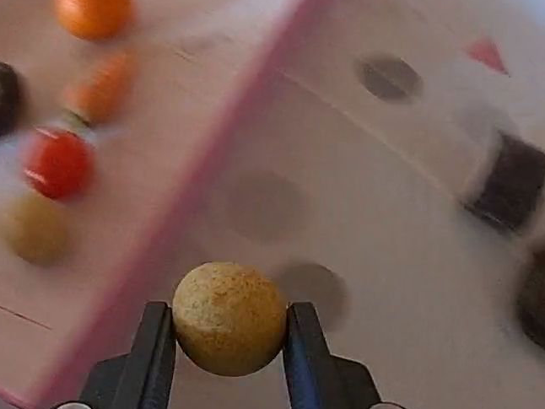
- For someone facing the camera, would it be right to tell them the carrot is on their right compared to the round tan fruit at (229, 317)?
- yes
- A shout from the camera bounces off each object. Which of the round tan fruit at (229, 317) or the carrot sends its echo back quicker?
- the round tan fruit
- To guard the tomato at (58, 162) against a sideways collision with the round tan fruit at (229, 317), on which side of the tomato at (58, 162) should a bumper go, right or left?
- right
